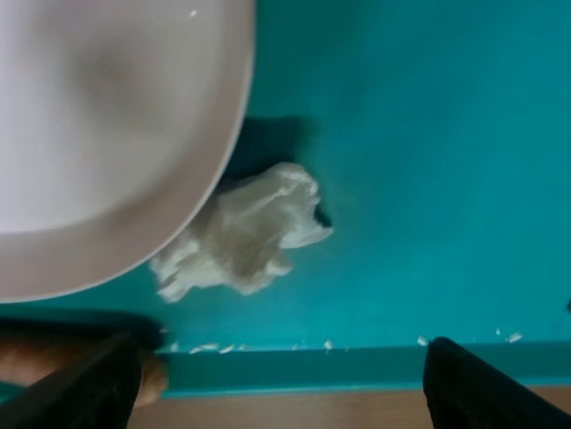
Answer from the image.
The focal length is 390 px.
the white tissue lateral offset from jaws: 0.008 metres left
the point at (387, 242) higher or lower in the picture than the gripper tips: higher
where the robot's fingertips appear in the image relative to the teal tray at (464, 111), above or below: below
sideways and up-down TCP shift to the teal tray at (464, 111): 0.058 metres right, 0.048 metres up
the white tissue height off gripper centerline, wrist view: 0.021 metres up
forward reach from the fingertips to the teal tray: 0.055 metres
